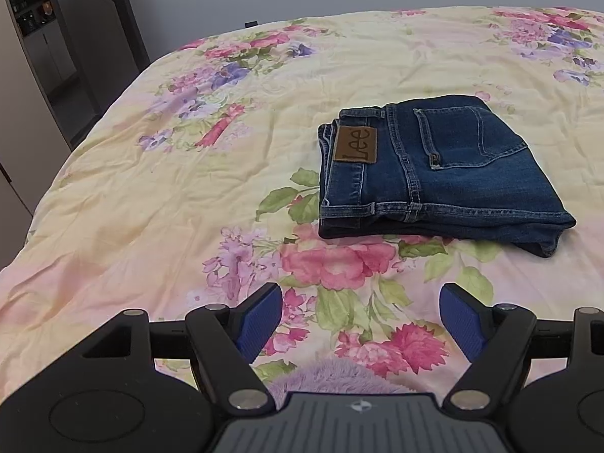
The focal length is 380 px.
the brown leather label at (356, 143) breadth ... 5.1 centimetres.
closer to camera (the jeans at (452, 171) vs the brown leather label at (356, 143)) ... The jeans.
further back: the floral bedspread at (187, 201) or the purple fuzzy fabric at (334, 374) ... The floral bedspread.
